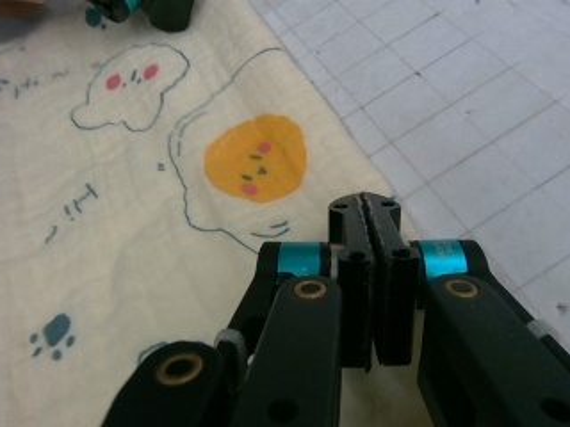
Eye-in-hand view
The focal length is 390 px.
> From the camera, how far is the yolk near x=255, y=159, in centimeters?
approx. 13.8 cm
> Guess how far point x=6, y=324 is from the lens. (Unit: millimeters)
approx. 146 mm
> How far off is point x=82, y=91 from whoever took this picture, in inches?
approx. 7.5 in
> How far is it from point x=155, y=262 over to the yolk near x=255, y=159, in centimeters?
approx. 4.9 cm
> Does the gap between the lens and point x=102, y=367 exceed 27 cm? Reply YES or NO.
NO
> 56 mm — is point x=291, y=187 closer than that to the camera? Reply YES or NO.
NO
